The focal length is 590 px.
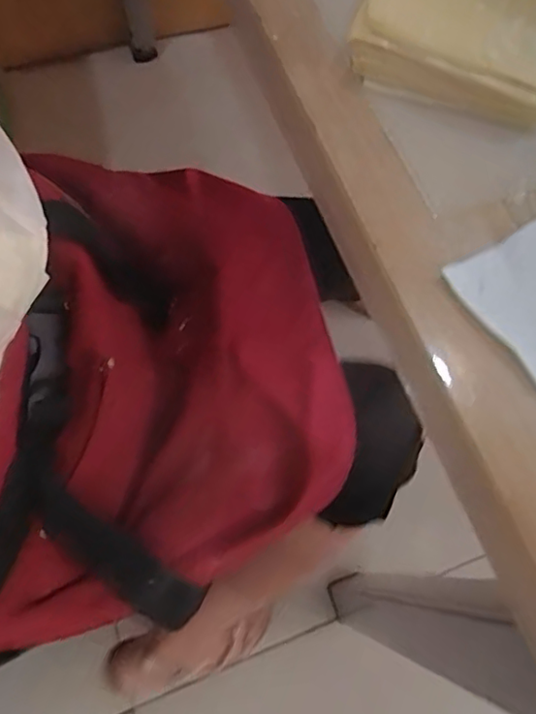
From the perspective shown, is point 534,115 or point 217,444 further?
point 217,444

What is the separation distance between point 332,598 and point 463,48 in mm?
777

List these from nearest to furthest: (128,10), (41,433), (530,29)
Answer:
1. (530,29)
2. (41,433)
3. (128,10)

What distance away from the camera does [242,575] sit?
0.632 metres

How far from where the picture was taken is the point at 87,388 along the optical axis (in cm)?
34.8

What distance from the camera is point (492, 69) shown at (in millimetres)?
253

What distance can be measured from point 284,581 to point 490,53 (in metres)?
0.531

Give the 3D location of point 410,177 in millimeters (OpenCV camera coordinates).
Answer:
(66, -84, 265)

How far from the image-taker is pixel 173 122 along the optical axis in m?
1.218

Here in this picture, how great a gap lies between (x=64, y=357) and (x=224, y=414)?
4.87 inches

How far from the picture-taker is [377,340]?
561 millimetres

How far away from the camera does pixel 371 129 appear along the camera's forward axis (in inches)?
10.64

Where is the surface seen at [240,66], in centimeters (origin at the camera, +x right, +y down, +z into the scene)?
(-5.6, -59.6, 113.5)

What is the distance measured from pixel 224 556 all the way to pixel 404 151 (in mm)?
310

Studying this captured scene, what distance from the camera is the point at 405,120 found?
0.276 meters

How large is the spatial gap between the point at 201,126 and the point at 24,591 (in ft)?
3.463

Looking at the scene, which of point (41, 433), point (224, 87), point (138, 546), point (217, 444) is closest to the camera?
point (41, 433)

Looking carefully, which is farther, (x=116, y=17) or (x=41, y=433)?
(x=116, y=17)

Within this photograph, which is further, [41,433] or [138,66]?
[138,66]

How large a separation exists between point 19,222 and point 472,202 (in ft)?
0.662

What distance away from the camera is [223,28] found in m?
1.100

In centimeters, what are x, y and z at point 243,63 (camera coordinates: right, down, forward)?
(-5.0, -59.9, 112.8)

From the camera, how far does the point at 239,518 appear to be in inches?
17.16
